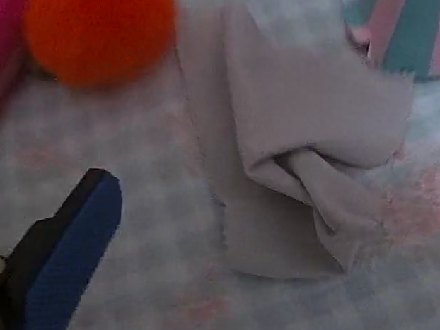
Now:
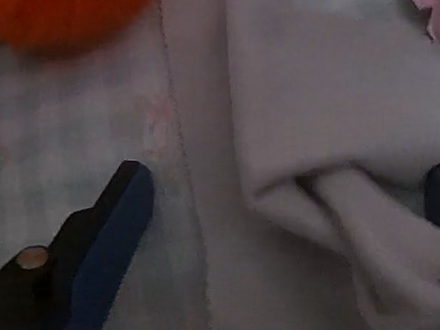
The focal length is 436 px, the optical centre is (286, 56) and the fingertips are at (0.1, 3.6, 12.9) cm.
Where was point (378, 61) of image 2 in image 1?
[330, 83]
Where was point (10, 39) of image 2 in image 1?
[67, 80]
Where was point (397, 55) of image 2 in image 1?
[344, 76]
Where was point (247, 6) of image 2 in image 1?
[239, 49]
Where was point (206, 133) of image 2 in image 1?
[217, 133]
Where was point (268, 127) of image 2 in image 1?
[256, 126]
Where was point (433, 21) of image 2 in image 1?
[370, 51]
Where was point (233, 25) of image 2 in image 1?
[230, 62]
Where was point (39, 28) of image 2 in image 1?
[88, 71]
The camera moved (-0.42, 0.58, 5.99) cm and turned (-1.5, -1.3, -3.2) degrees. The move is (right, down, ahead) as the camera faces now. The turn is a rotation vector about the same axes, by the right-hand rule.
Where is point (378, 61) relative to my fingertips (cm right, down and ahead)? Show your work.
In image 1: (330, 83)
Lens distortion: small
Without the rotation = (330, 83) rotated by (1.5, 1.3, 3.2) degrees = (339, 74)
Disparity in x = 339 - 378 = -39 px
Pixels from centre = 339 - 286 = 53 px
Depth = (focal length · move right - pixels from centre · move ahead) / disparity = (436 · (-0.42) - 53 · 5.99) / (-39) = (-183.12 - 317.47) / (-39) = -500.59 / (-39) = 12.8 cm
Right of the camera = (x - centre x) · depth / focal length = (378 - 286) · 12.8 / 436 = 2.7 cm
Down from the camera = (y - centre y) · depth / focal length = (61 - 56) · 12.8 / 436 = 0.1 cm
From the fingertips = (right, down, depth) - fingertips = (2.7, 0.1, 12.8) - (0.1, 3.6, 12.9) = (2.6, -3.5, -0.1) cm
Between the fingers? no
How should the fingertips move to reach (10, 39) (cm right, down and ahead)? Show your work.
In image 1: (67, 80)
Lens distortion: too large to triangulate
Estimated depth ≈ 11.8 cm
Right of the camera ≈ -8.7 cm
Down from the camera ≈ -0.5 cm
From the fingertips = (right, down, depth) - fingertips = (-8.7, -0.5, 11.8) - (0.1, 3.6, 12.9) = (-8.8, -4.1, -1.1) cm
Between the fingers? no
